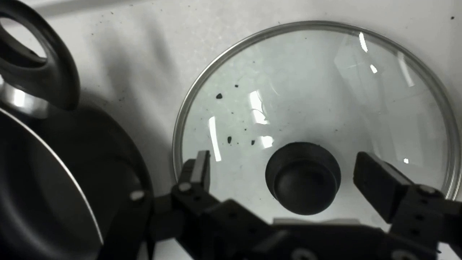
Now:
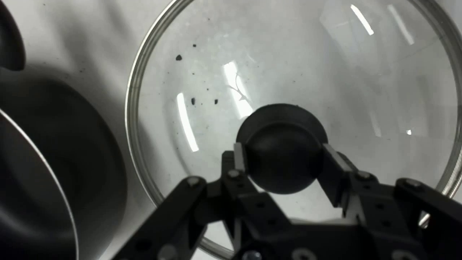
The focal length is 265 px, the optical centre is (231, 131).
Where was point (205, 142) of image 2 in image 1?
[238, 182]
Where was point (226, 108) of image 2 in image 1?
[262, 149]
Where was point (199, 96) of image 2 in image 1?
[236, 135]
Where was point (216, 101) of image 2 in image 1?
[252, 142]
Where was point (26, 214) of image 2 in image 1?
[49, 231]
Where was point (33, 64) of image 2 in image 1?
hidden
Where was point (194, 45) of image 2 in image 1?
[236, 86]
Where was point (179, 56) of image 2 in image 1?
[219, 95]
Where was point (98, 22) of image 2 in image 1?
[143, 54]
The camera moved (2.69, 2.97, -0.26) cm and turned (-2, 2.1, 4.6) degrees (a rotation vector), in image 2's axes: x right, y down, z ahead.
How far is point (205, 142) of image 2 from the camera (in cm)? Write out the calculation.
Same point in image 1: (238, 182)
Lens distortion: small
Without the rotation = (238, 182) rotated by (2, -2.1, -4.6) degrees = (232, 172)
Shift in y = 172 - 142 = 30 px
Pixels from centre = 172 - 131 = 41 px
Depth = (focal length * move down - pixels from centre * move ahead) / shift = (265 * 2.97 - 41 * (-0.26)) / 30 = (787.05 - (-10.66)) / 30 = 797.71 / 30 = 26.6 cm
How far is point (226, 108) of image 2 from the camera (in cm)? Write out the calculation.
Same point in image 1: (262, 149)
Lens distortion: small
Without the rotation = (262, 149) rotated by (2, -2.1, -4.6) degrees = (253, 138)
Shift in y = 138 - 108 = 30 px
Pixels from centre = 138 - 131 = 7 px
Depth = (focal length * move down - pixels from centre * move ahead) / shift = (265 * 2.97 - 7 * (-0.26)) / 30 = (787.05 - (-1.82)) / 30 = 788.87 / 30 = 26.3 cm
